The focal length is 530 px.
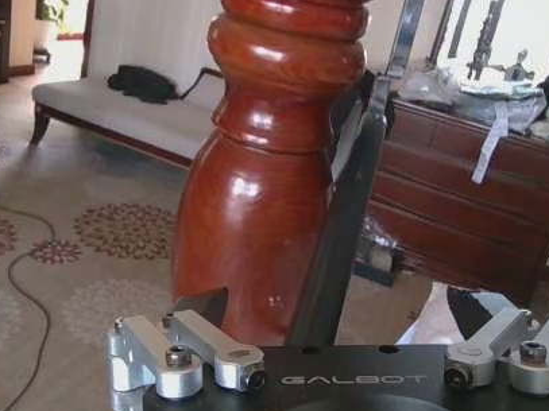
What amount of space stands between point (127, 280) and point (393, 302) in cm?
125.5

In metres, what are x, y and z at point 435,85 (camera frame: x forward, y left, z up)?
(2.745, -0.854, 0.639)

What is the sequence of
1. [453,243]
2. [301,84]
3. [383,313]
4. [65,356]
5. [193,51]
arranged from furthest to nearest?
[193,51]
[453,243]
[383,313]
[65,356]
[301,84]

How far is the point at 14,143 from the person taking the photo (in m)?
3.393

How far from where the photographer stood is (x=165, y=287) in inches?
91.61

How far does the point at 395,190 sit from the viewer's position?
9.589 ft

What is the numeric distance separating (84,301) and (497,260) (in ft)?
6.769

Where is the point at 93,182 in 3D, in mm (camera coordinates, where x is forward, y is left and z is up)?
(3114, 1031, 135)

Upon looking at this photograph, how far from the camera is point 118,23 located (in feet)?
12.455

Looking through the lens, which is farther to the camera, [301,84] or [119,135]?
[119,135]

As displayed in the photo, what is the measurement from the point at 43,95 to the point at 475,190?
259.7 cm

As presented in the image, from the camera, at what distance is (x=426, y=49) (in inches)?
119.70

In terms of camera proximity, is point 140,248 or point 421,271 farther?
point 421,271

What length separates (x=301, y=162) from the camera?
24.4 centimetres

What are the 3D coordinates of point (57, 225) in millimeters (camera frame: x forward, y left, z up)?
(2617, 1034, -94)

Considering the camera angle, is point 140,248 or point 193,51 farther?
point 193,51

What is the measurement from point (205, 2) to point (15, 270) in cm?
215.2

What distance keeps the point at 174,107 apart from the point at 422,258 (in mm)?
1830

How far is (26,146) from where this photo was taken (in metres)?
3.389

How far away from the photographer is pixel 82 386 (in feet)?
5.772

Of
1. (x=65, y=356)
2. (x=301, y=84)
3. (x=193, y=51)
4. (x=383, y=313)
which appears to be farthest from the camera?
(x=193, y=51)

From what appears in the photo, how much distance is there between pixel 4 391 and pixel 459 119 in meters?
2.265

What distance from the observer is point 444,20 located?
9.691 feet
